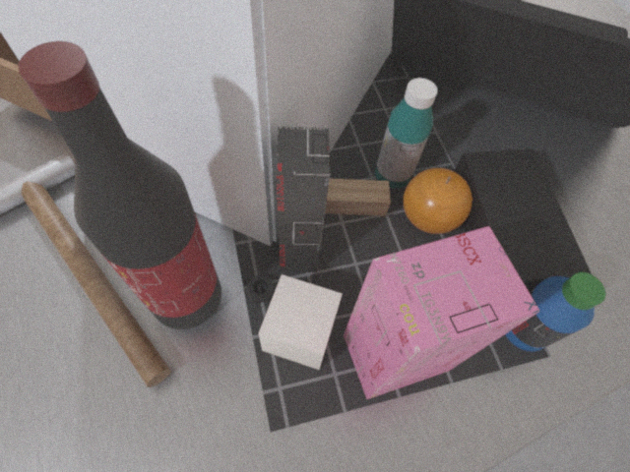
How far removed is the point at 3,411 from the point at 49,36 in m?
0.339

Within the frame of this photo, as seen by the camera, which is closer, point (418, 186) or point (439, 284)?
point (439, 284)

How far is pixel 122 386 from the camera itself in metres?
0.417

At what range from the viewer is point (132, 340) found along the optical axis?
413 mm

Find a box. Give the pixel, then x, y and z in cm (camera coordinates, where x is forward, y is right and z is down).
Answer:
(301, 195), at (34.9, -1.1, -3.3)

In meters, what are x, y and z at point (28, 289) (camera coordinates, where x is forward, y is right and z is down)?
(0.459, -0.306, 0.057)

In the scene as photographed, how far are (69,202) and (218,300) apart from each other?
0.229m

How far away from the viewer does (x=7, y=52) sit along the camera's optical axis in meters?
0.538

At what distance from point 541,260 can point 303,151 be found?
0.916 feet

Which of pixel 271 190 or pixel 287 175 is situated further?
pixel 271 190

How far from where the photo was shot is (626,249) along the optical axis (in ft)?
1.715

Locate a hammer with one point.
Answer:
[84,264]

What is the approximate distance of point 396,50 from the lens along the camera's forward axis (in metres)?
0.618

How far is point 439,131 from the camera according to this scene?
601mm

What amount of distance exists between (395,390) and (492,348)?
11.6 centimetres

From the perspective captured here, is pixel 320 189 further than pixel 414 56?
No

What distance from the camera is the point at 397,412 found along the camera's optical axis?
41.8 cm

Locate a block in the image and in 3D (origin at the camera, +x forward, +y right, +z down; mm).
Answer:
(357, 197), at (501, 50, -45)

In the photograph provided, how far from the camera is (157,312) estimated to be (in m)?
0.404

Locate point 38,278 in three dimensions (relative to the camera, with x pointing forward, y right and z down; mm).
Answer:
(465, -299, 46)
